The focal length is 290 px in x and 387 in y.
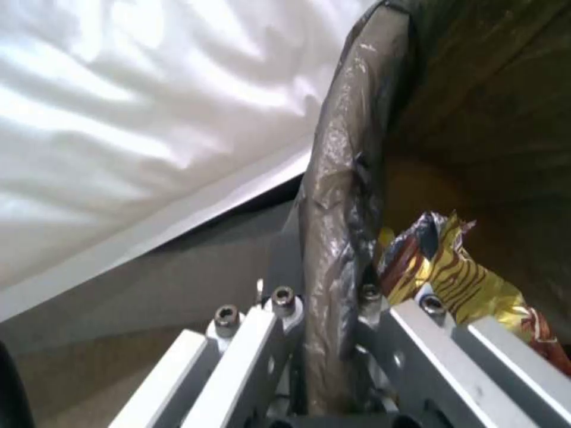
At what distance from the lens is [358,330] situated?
10.5 centimetres

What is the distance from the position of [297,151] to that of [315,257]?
0.276m

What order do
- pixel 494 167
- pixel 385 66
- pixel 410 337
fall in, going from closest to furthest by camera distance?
pixel 410 337, pixel 385 66, pixel 494 167

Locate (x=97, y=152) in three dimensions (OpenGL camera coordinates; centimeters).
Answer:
(-18.7, 4.7, -28.8)

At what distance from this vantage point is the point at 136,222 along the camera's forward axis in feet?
1.145

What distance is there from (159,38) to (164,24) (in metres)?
0.011

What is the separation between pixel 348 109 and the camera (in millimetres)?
113

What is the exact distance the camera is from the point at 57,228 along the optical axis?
0.309m

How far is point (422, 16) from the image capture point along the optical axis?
129 mm

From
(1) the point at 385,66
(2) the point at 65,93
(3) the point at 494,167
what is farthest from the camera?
(2) the point at 65,93

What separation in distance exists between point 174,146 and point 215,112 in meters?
0.052

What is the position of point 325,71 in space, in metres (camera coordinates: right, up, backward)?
(0.048, 0.126, -0.339)

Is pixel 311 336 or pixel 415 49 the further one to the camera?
pixel 415 49

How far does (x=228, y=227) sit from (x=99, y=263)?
0.617 ft

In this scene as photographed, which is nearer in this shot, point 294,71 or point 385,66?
point 385,66

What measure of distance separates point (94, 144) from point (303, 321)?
27.7 cm

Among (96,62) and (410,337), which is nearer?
(410,337)

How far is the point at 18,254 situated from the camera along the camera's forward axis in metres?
0.308

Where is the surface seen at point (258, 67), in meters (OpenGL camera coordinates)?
(-0.028, 0.118, -0.309)

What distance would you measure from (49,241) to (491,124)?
41.6cm

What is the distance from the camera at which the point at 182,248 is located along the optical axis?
1.584 feet

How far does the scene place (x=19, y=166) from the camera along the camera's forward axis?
268mm

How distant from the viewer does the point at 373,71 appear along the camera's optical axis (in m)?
0.118
